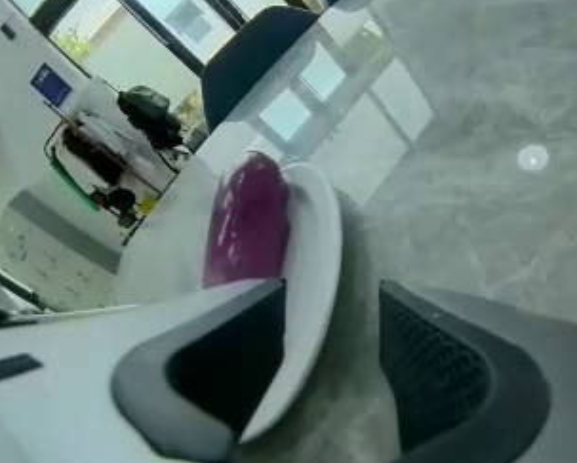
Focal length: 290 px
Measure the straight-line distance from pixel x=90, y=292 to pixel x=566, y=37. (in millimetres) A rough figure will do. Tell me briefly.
The Euclidean distance from pixel x=90, y=292 to pixel x=566, y=37 measures 3934 millimetres.
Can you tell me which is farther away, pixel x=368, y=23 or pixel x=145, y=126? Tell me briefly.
Between pixel x=368, y=23 and pixel x=145, y=126, the more distant from the lens is pixel x=145, y=126.
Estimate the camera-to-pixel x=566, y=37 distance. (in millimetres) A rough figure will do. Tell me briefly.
In camera coordinates, pixel x=566, y=37 has a depth of 96 millimetres.
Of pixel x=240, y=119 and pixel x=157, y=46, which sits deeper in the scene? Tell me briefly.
In this photo, of pixel x=240, y=119 and pixel x=157, y=46, the more distant one is pixel x=157, y=46.
